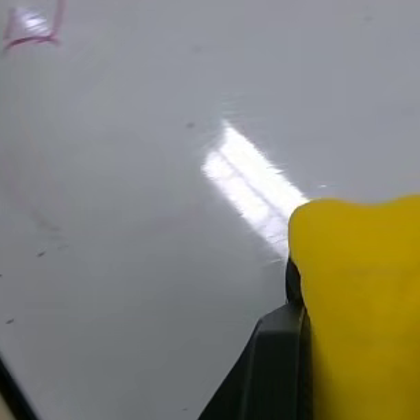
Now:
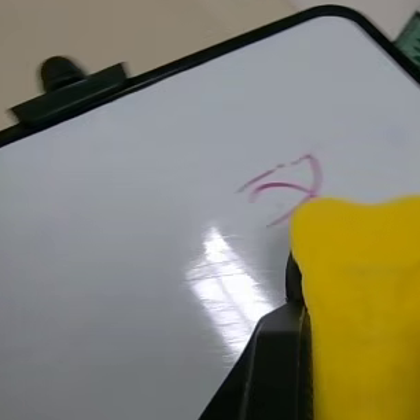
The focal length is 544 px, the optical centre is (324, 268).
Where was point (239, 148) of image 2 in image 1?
out of view
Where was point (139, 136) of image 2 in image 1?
out of view
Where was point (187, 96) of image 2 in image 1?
out of view
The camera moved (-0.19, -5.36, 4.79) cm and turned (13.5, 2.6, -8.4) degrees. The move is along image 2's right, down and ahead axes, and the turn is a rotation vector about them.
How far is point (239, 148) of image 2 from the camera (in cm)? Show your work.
Match in image 1: out of view, so can't triangulate
Depth ≈ 14.3 cm
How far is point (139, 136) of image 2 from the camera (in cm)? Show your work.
Match in image 1: out of view, so can't triangulate
Depth ≈ 14.4 cm
